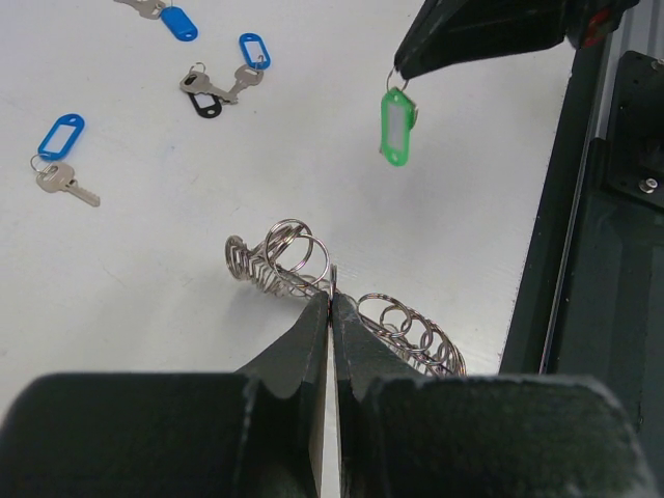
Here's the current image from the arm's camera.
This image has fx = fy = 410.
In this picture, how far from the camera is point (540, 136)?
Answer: 38.5 cm
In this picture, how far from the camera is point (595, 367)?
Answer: 29.3 cm
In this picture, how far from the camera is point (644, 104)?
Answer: 40.3 cm
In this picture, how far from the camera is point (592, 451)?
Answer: 3.0 cm
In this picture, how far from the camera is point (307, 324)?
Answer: 11.3 cm
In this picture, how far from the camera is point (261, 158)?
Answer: 33.8 cm
